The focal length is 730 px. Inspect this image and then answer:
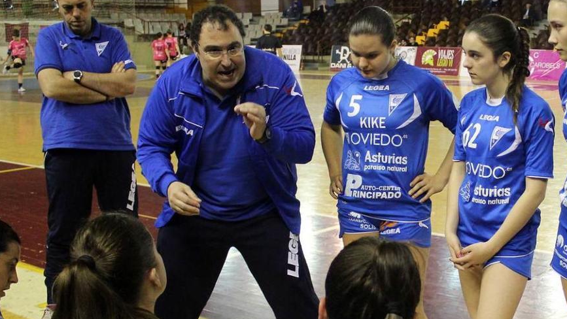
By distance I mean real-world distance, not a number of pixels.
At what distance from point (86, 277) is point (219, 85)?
1265mm

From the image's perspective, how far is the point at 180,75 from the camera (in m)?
3.34

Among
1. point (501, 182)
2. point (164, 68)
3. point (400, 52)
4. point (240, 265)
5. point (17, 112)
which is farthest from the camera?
point (164, 68)

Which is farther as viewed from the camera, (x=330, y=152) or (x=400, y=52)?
(x=400, y=52)

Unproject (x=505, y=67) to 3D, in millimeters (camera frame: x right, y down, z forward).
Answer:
(939, -392, 3081)

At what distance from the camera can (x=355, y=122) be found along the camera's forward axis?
3566 millimetres

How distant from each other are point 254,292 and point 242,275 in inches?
15.3

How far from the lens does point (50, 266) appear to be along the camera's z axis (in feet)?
13.3

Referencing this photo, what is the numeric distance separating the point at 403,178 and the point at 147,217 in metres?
3.87

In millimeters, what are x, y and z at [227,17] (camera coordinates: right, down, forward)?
(-241, -615, 3149)

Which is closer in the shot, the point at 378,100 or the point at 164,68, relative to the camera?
the point at 378,100

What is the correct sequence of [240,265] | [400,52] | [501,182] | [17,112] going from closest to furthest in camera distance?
[501,182]
[240,265]
[17,112]
[400,52]

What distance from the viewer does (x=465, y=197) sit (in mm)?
3155

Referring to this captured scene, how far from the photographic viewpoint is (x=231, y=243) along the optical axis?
338 centimetres

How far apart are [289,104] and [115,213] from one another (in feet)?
3.37

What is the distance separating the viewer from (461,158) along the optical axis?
10.6ft

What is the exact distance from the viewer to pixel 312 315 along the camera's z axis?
3269mm

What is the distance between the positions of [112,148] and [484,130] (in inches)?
81.9

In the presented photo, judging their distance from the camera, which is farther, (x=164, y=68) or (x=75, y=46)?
(x=164, y=68)

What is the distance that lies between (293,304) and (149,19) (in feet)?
113

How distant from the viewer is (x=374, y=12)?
3.40m

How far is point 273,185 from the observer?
10.8ft

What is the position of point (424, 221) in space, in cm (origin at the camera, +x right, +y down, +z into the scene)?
(70, 31, 362)
